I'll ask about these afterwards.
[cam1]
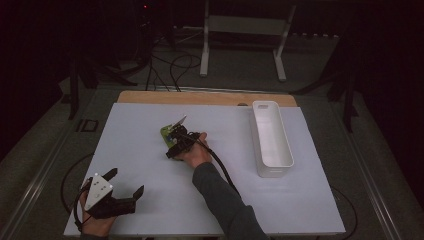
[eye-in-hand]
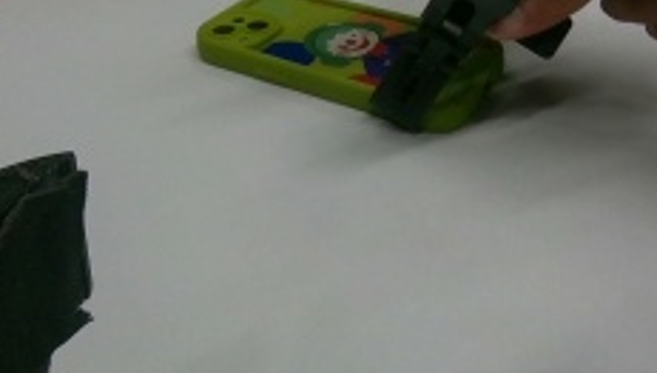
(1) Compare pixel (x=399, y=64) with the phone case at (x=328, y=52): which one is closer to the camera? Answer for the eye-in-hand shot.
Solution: Pixel (x=399, y=64).
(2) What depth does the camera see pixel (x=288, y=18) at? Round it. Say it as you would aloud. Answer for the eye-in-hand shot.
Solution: Thirty-four centimetres.
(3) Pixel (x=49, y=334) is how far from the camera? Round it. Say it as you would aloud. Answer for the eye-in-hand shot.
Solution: Eight centimetres.
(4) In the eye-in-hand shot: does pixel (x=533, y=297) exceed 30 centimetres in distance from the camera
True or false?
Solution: False.
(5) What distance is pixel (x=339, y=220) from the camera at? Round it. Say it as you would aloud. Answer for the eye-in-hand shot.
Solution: Twenty-four centimetres.
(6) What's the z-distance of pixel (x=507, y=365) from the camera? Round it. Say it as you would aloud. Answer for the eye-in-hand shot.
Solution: Nineteen centimetres.
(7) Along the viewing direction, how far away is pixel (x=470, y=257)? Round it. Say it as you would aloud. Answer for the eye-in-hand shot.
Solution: Twenty-two centimetres.
